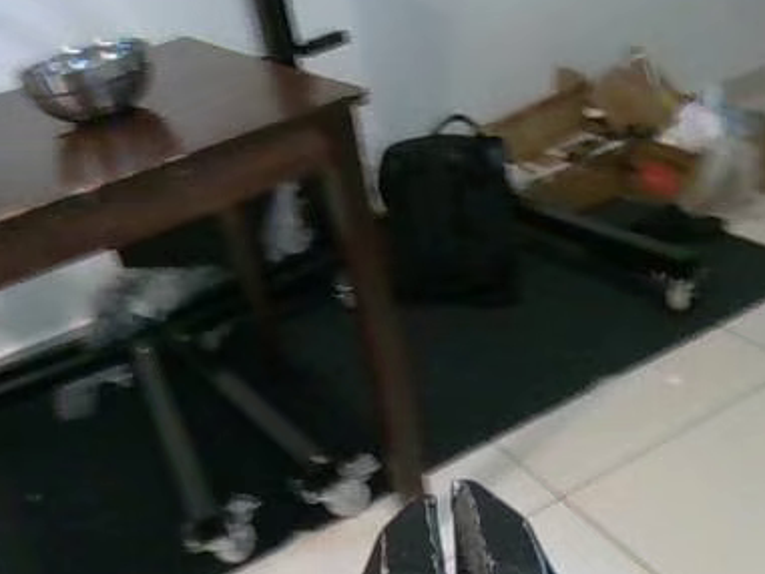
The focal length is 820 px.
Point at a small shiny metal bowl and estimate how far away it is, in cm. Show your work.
Location: (95, 81)
Edge pixels: (30, 98), (148, 66)
Span in the image = sqrt((148 - 30)^2 + (98 - 66)^2) = 122 px
True span ≈ 13.3 cm
Depth = focal length * true span / span in the image = 820 * 13.3 / 122 = 89.4 cm
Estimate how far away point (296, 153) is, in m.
0.816
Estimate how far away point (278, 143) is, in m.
0.800
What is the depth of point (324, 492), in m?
1.149
